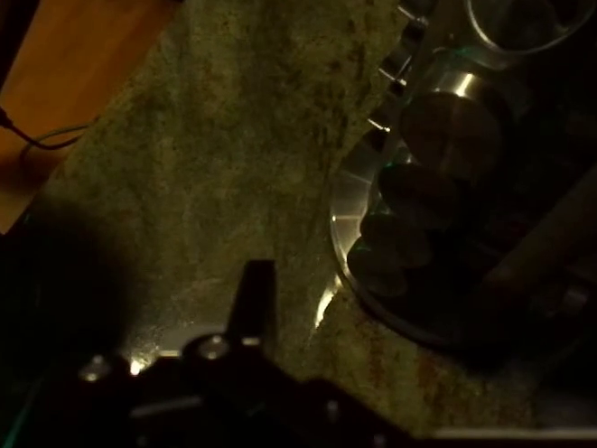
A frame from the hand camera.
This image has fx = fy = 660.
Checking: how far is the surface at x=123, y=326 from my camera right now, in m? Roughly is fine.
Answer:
Roughly 0.46 m from the viewpoint.
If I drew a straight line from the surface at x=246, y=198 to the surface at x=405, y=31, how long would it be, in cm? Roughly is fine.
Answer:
Close to 18 cm.
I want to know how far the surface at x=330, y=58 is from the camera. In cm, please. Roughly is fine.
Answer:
Approximately 56 cm.
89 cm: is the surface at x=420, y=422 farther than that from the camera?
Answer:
no
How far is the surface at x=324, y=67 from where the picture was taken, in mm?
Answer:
The surface at x=324, y=67 sits about 559 mm away.
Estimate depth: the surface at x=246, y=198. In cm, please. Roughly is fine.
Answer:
Roughly 51 cm from the viewpoint.
